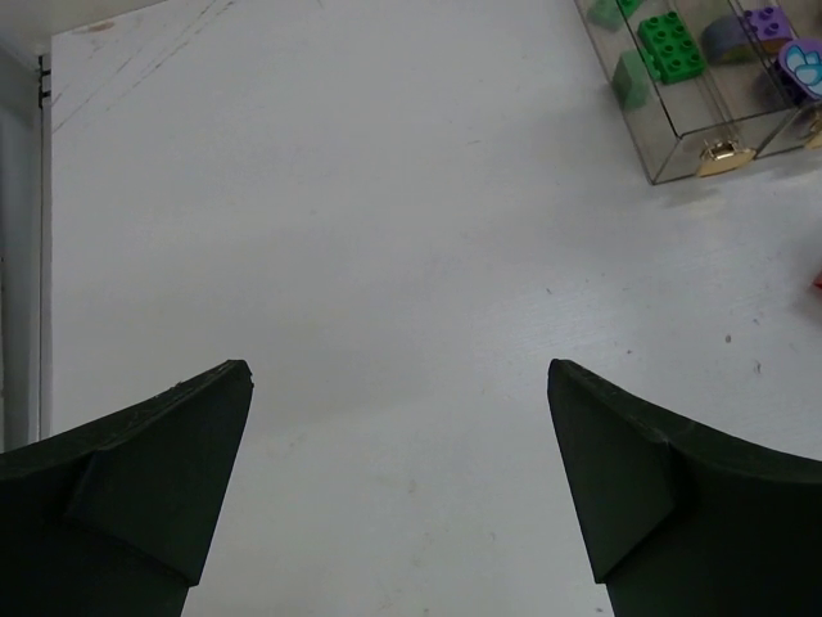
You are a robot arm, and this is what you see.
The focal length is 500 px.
Which way should the camera pan to push the brass latch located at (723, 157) out of the frame as quickly as possible: right or left? -> Left
In standard image coordinates, where y grows downward, which of the green lego located at (663, 32) or the brass latch has the larger y value? -> The brass latch
